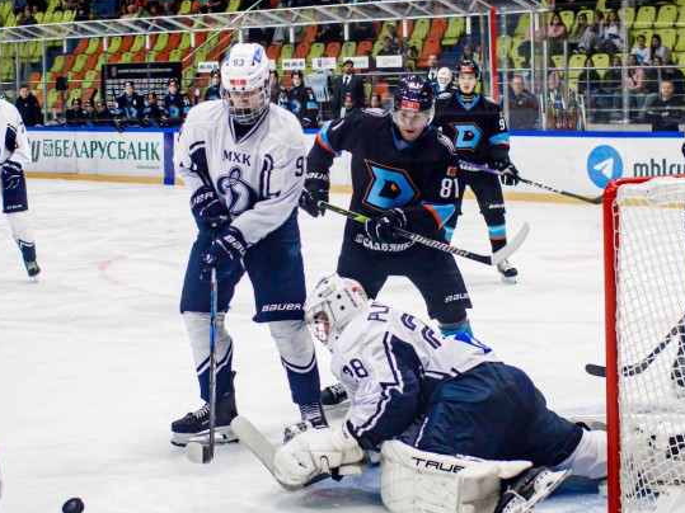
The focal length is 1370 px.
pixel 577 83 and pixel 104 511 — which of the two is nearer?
pixel 104 511

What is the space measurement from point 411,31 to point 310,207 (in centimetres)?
908

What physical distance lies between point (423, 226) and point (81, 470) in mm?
1818

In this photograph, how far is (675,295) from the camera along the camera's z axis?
4672mm

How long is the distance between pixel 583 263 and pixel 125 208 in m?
5.85

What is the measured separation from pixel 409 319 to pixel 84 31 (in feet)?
46.8

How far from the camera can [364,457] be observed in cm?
395

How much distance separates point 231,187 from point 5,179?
14.0ft

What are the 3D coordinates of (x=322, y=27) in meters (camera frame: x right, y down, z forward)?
(-0.22, -2.52, 15.03)

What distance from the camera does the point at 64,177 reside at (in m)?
17.9

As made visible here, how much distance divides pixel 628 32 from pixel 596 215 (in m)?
1.91

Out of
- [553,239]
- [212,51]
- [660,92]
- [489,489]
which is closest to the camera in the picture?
[489,489]

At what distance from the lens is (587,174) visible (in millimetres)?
12934

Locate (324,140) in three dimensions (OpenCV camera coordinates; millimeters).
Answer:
(-75, -487, 5745)

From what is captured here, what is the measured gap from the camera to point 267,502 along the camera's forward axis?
4030mm

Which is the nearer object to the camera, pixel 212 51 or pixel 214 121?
pixel 214 121

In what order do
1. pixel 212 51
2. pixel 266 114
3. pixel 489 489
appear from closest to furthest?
pixel 489 489
pixel 266 114
pixel 212 51

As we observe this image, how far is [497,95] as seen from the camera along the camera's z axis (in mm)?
13511

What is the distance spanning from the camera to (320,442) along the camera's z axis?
3906 millimetres

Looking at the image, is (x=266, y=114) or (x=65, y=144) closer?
(x=266, y=114)

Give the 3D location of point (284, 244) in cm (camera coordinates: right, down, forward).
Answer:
(-20, -4, 479)

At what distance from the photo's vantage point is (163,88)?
16759mm

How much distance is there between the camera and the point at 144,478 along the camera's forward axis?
430 centimetres
